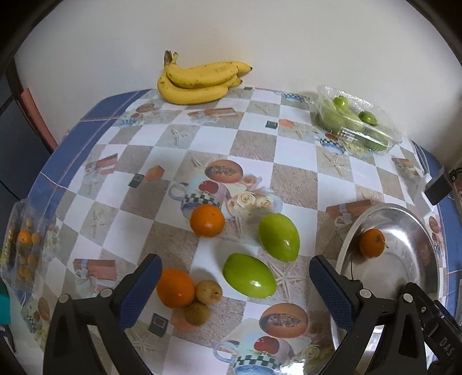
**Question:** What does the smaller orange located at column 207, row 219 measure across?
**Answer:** That'd be about 37 millimeters.

